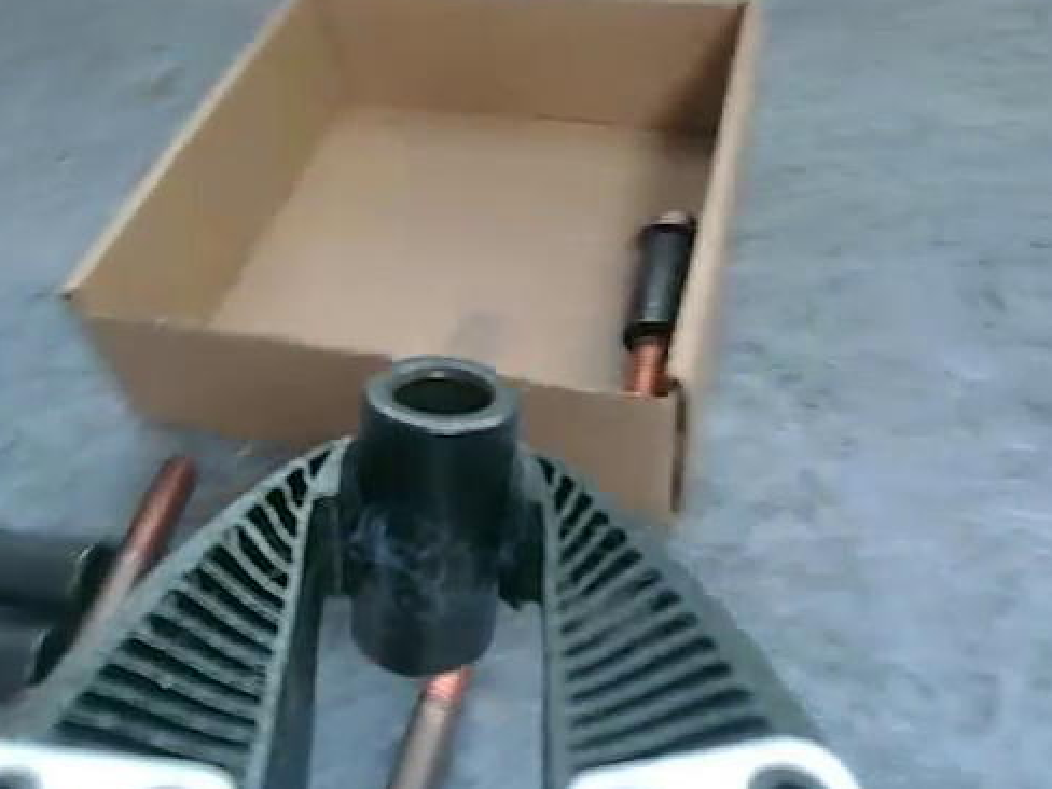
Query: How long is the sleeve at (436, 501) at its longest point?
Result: ~3.8 centimeters
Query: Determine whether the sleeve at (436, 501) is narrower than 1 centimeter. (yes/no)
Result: no
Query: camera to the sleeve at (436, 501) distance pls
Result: ~10.8 centimeters
